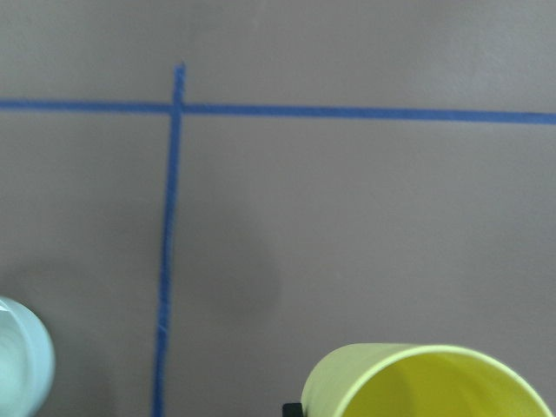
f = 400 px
1. Where along the depth axis is the surface at x=132, y=188, counting from the camera, in centimetres? Round it.
34 cm
2. Say the depth of the surface at x=379, y=119. [centimetres] Round it.
34 cm
3. From the camera, how far is the surface at x=511, y=296, in centimetres? Round it.
31 cm
4. What's the z-distance of the surface at x=418, y=166 from the camera, in centimetres? Round it.
33 cm
